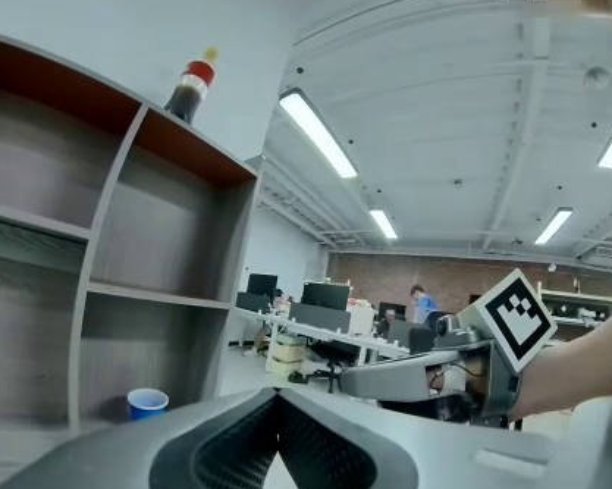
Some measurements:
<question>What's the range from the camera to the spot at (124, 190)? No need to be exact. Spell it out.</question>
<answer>Thirty-four centimetres</answer>
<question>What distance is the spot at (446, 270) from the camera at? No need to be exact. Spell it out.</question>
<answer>Four hundred forty-two centimetres</answer>
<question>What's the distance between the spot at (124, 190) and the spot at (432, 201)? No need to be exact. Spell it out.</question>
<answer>Three hundred eighty-eight centimetres</answer>
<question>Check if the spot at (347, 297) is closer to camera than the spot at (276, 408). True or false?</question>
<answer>False</answer>
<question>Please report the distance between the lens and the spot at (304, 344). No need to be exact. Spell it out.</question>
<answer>Two hundred eighty-eight centimetres</answer>
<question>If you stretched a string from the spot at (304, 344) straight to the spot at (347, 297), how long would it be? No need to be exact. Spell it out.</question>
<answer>One hundred one centimetres</answer>
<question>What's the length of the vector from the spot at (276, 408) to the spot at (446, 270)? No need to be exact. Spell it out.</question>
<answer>Five hundred thirty centimetres</answer>
